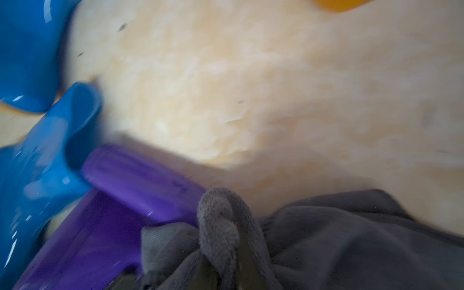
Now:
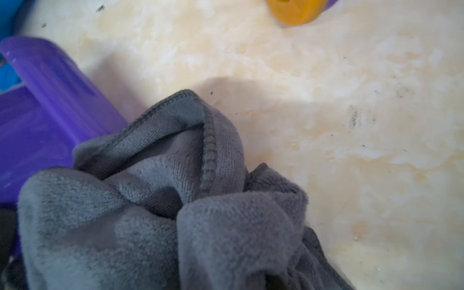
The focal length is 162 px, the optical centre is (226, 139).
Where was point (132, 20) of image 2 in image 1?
[152, 34]
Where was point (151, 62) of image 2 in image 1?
[176, 76]
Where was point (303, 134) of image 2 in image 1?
[354, 140]
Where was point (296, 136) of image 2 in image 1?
[344, 143]
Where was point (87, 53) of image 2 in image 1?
[118, 75]
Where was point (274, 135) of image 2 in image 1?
[316, 144]
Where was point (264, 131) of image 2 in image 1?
[304, 140]
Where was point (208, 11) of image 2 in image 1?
[227, 7]
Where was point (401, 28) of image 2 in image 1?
out of view
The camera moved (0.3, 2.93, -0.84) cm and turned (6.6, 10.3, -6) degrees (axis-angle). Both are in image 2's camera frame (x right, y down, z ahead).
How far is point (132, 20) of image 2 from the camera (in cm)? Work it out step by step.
Same point in image 1: (152, 34)
Lens distortion: small, but non-square pixels can throw off triangulation
Depth by eye ~ 19.7 cm
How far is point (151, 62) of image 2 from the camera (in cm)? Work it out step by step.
Same point in image 1: (176, 76)
Lens distortion: small, but non-square pixels can throw off triangulation
Depth by eye ~ 18.4 cm
